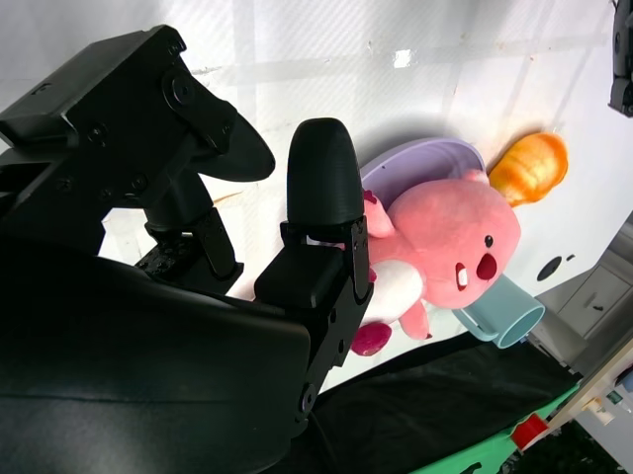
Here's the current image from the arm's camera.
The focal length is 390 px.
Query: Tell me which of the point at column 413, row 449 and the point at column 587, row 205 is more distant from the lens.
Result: point at column 413, row 449
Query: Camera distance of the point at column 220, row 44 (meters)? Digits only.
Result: 0.213
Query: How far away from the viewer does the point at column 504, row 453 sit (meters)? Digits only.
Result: 1.097
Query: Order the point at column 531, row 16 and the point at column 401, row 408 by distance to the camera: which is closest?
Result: point at column 531, row 16
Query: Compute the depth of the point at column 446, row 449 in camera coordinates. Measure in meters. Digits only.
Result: 0.829
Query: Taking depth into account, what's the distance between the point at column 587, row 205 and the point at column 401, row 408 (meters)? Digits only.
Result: 0.551
